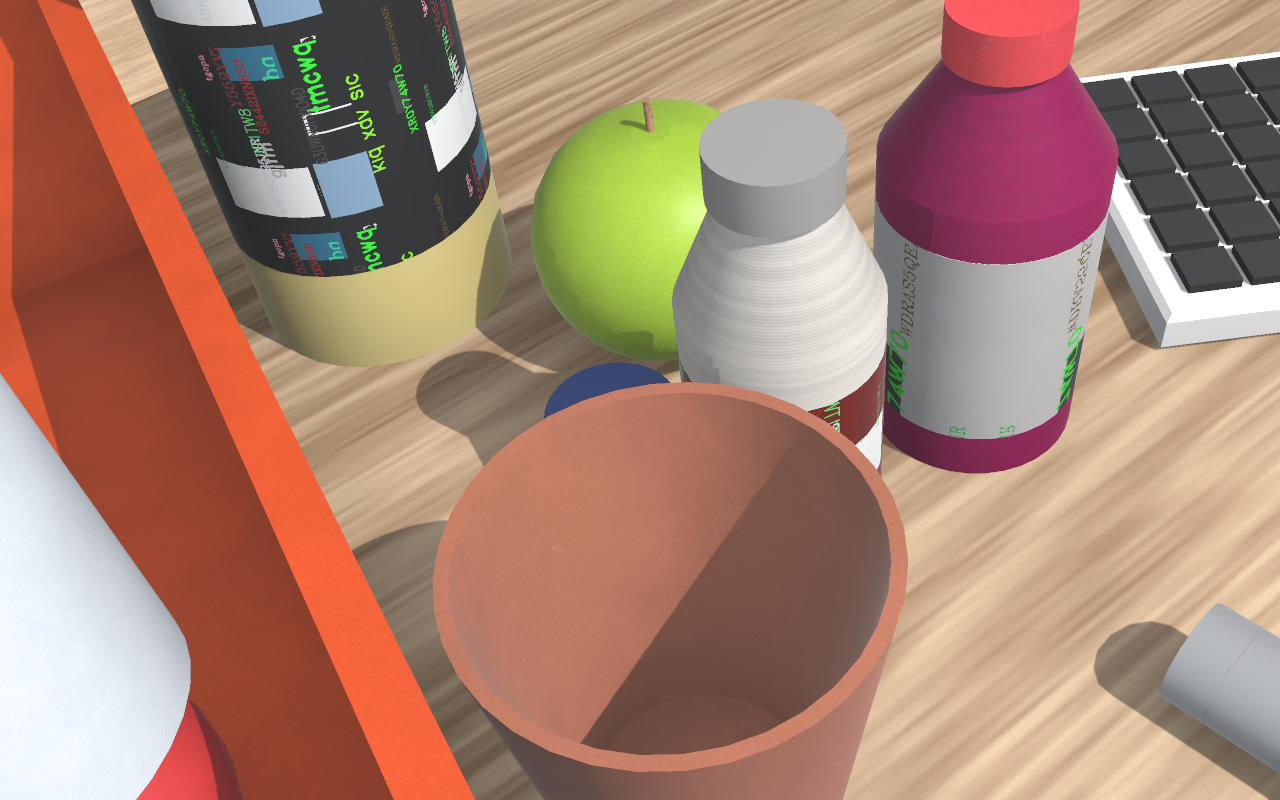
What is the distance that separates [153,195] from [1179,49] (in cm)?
39.2

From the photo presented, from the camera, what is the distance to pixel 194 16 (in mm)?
341

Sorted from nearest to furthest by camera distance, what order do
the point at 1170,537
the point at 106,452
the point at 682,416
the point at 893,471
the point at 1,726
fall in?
the point at 1,726
the point at 682,416
the point at 1170,537
the point at 893,471
the point at 106,452

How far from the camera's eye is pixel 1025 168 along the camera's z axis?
304mm

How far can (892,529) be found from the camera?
0.238 m

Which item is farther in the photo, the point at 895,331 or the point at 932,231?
the point at 895,331

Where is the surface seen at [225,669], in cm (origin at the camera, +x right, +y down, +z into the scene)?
(-11.2, 7.3, 35.2)

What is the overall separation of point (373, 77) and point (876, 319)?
16.5 cm

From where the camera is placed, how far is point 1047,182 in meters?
0.305

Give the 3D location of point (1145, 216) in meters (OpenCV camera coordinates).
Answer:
(0.164, -0.059, 0.421)

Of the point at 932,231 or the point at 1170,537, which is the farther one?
the point at 1170,537

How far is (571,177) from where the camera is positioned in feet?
1.239

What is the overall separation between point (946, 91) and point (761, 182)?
0.078 m

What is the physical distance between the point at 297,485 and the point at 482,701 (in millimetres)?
53

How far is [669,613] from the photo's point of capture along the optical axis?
0.310 meters

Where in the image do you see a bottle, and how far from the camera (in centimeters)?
(990, 237), 31.1 centimeters

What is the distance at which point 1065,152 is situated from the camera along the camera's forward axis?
305mm

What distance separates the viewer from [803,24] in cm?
54.8
